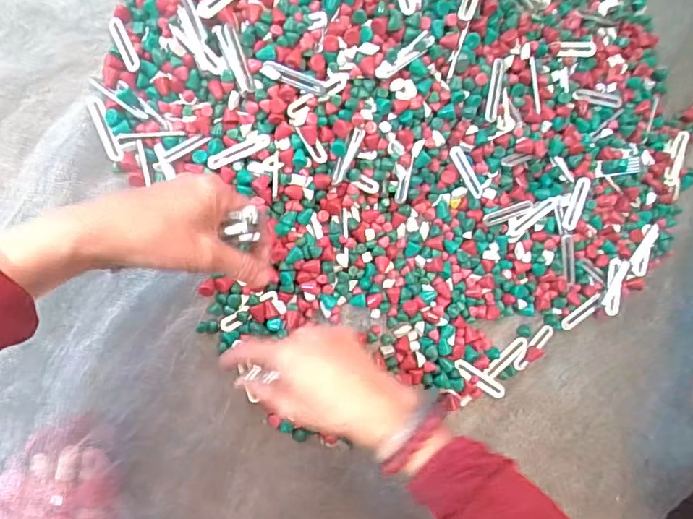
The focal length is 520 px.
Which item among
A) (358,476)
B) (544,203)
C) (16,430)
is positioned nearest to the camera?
(16,430)

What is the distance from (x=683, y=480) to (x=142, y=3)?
68.4cm

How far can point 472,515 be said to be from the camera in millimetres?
308

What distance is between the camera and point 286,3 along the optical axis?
1.474 feet

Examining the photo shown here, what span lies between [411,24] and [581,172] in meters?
0.224

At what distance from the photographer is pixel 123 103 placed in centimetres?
45.6

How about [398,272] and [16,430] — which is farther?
[398,272]

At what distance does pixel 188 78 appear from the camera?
45.5 centimetres

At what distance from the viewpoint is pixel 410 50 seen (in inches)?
17.93

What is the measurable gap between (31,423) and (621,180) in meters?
0.581

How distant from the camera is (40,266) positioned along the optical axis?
0.857ft

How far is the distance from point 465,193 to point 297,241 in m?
0.170

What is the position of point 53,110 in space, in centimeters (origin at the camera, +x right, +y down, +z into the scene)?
(-24.9, -12.6, 44.0)

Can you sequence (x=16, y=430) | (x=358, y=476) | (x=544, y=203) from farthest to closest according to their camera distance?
(x=544, y=203) → (x=358, y=476) → (x=16, y=430)

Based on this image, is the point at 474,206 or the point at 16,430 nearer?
the point at 16,430

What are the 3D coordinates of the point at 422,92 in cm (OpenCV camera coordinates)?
(6.8, -14.9, 46.2)

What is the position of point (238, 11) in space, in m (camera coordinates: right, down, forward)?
(-0.093, -0.212, 0.443)

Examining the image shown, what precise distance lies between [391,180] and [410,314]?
130 mm

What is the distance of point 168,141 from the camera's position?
0.462 m

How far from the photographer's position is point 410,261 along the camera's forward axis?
50.6 cm

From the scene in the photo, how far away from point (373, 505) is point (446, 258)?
237 mm

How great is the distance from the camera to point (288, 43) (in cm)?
44.6
